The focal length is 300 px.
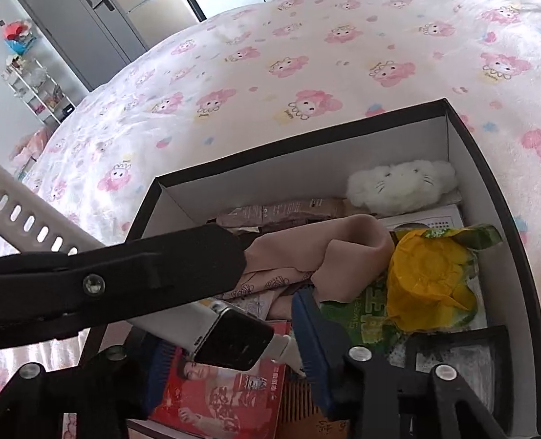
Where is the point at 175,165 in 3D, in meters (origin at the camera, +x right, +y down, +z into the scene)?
(-0.154, -0.088, 0.468)

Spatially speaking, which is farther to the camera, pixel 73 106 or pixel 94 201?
pixel 73 106

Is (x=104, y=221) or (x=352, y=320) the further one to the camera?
(x=104, y=221)

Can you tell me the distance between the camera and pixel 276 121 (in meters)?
0.434

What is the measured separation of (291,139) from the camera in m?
0.250

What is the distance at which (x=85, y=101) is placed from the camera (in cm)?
108.3

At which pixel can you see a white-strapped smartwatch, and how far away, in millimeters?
(231,341), 94 millimeters

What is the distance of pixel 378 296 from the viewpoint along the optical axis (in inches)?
7.93

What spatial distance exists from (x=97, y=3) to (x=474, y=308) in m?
2.887

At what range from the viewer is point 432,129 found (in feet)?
0.724

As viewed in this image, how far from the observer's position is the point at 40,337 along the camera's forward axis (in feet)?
0.155

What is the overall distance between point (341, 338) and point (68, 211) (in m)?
0.619

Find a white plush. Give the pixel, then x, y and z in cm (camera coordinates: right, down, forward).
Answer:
(402,186), at (10.5, -2.6, 22.1)

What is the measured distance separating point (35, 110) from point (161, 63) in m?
1.916

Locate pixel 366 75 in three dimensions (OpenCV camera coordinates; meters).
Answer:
(0.160, -0.229, 0.431)

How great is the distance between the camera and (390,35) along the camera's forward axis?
48.6cm

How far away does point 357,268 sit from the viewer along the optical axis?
0.617ft

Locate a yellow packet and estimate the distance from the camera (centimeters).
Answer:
(427, 280), 15.3 centimeters

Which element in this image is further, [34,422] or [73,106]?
[73,106]

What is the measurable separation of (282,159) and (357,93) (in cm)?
23.2
